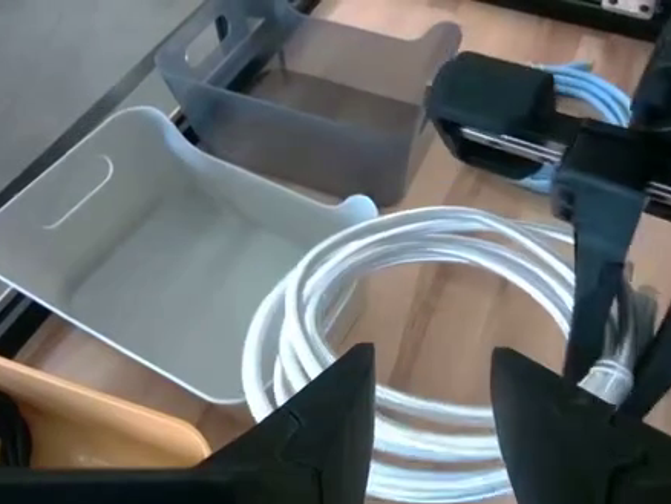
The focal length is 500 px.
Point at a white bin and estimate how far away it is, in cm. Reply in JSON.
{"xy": [147, 239], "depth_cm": 36.7}
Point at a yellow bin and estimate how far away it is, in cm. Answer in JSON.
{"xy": [94, 431], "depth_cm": 28.6}
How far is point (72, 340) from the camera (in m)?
0.330
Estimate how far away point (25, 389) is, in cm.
26.6
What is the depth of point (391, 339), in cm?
33.0
